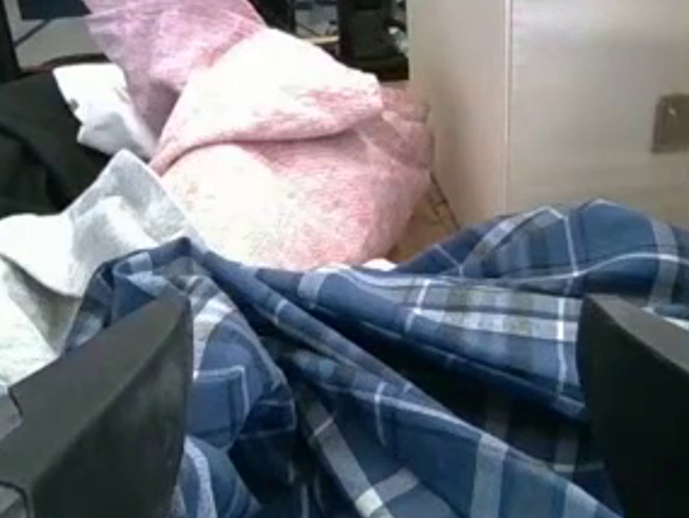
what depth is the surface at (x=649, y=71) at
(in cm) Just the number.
34.0
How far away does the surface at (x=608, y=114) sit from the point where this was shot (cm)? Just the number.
34.7
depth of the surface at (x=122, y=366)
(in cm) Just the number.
8.1
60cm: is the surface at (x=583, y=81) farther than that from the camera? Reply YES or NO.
NO
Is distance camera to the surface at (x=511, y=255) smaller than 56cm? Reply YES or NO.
YES
